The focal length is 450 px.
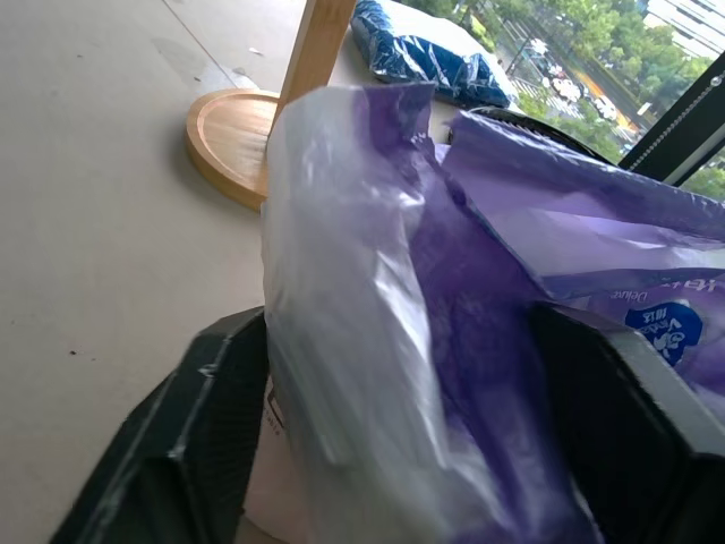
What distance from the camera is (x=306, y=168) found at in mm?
84

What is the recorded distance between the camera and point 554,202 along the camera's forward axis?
0.112 metres

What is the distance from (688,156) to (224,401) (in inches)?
27.99

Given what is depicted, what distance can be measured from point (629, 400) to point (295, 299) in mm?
55

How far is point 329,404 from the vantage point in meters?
0.071

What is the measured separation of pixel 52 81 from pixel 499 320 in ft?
1.004

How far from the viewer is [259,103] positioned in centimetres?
32.6

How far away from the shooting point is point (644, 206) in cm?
11.5

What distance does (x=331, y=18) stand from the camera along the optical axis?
231 millimetres

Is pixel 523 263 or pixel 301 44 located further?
pixel 301 44

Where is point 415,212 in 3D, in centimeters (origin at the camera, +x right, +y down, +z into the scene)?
(1.1, -1.1, 8.7)

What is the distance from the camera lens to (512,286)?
0.318 ft

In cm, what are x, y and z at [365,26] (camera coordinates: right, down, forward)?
(1.0, -28.1, 50.9)

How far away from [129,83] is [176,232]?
0.148 m

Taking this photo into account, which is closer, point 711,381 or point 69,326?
point 711,381

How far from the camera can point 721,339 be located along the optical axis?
10.8cm

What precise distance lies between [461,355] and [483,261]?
2.1cm

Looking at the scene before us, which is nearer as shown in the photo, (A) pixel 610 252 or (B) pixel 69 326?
(A) pixel 610 252

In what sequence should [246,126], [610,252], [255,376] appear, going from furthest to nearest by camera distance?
[246,126] → [610,252] → [255,376]

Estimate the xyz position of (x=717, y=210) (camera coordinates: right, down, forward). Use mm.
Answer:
(97, -16, 118)

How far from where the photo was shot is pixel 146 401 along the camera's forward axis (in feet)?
0.210

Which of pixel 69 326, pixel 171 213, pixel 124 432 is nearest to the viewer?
pixel 124 432
